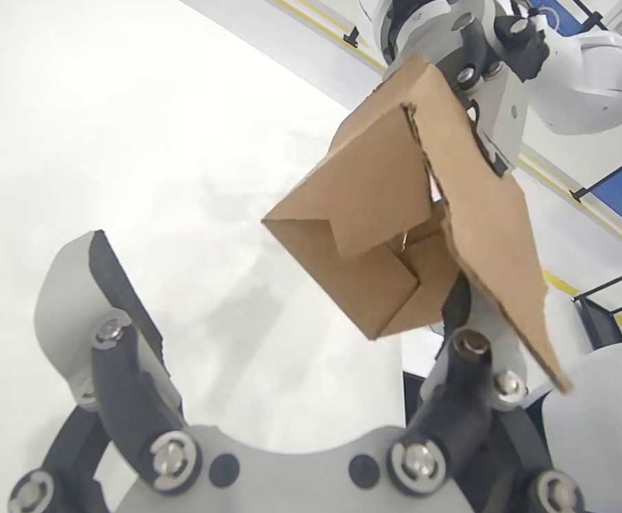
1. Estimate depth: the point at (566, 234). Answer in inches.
107.1 inches.
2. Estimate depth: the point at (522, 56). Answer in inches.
5.7 inches.
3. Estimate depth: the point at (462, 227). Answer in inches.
3.5 inches.
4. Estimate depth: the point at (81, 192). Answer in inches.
10.5 inches.
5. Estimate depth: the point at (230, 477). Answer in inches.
2.3 inches.
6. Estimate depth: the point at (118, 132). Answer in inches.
12.5 inches.
